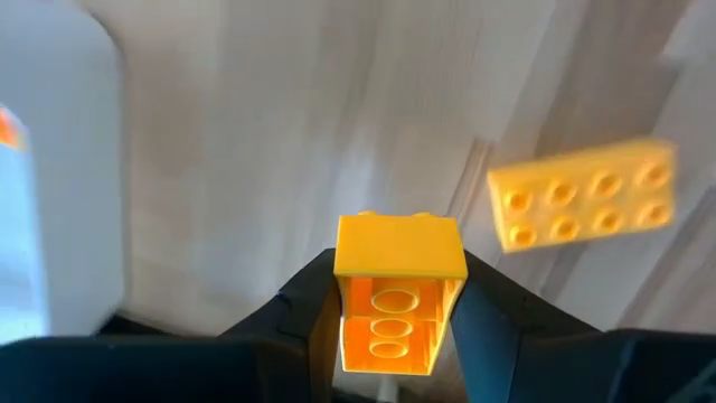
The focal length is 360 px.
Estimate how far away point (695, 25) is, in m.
0.133
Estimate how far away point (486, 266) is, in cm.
9.2
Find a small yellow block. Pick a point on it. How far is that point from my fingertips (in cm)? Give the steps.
Where the fingertips would meet: pixel (394, 268), depth ≈ 11.0 cm
Small yellow block: pixel (593, 194), depth ≈ 13.9 cm
Ahead = object depth − fingertip depth = 13.9 − 11.0 = 2.9 cm
Right of the fingertips ≈ 8.0 cm
Down from the fingertips ≈ -2.3 cm
Total distance = √(ahead² + right² + down²) = √(2.9² + 8.0² + (-2.3)²) = 8.8 cm
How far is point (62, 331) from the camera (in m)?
0.174
